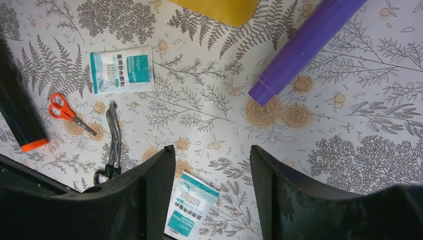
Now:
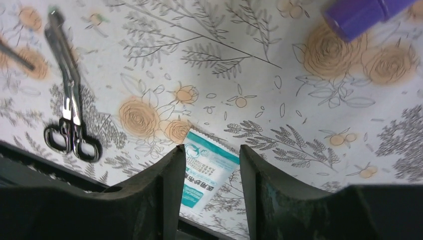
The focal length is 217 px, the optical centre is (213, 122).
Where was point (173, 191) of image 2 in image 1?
on the gripper
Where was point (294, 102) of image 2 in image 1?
[248, 143]
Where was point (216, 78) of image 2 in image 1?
[199, 132]
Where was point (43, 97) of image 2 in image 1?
[97, 152]
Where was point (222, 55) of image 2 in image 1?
[201, 118]
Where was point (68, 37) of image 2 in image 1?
[117, 115]
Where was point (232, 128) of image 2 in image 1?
[213, 164]
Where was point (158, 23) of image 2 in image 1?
[166, 104]
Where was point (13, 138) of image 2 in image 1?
[73, 182]
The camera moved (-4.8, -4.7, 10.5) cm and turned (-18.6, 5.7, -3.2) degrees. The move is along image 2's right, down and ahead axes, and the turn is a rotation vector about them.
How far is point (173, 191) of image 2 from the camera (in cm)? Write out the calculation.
Match in image 1: it moves with the camera, so can't triangulate
Estimated depth ≈ 10.2 cm
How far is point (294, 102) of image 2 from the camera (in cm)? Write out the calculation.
Match in image 1: (248, 143)
Lens distortion: small
With the camera's turn undone = (248, 143) rotated by (18.6, -5.7, 3.2) degrees = (227, 73)
Disparity in x = 227 − 294 = -67 px
Pixels from centre = 227 − 213 = 14 px
Depth = (focal length × move right − pixels from centre × move ahead) / disparity = (217 × (-4.8) − 14 × 10.5) / (-67) = (-1041.6 − 147) / (-67) = -1188.6 / (-67) = 17.7 cm
